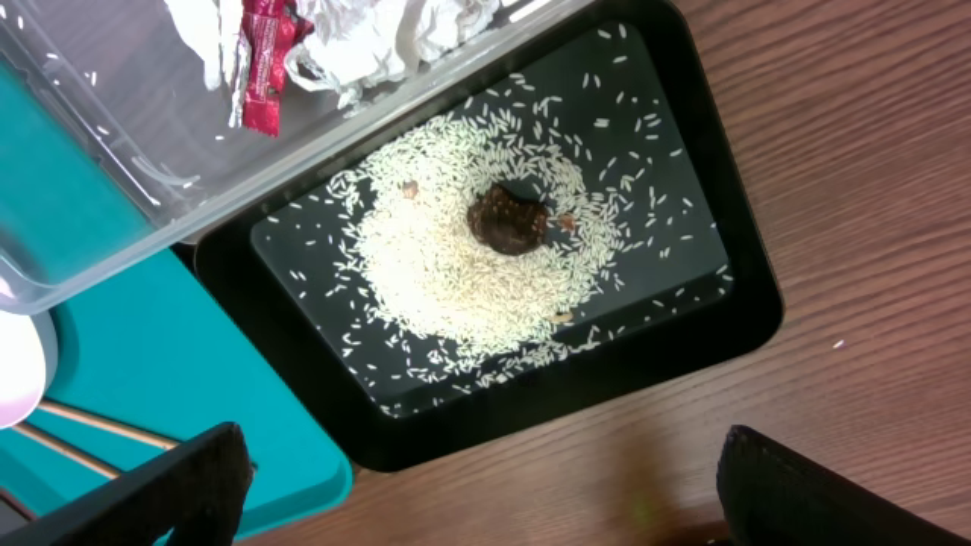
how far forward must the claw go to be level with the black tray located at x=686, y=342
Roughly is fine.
170mm
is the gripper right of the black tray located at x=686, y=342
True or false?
false
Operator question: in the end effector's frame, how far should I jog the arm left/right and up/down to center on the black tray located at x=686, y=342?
right 118mm, down 84mm
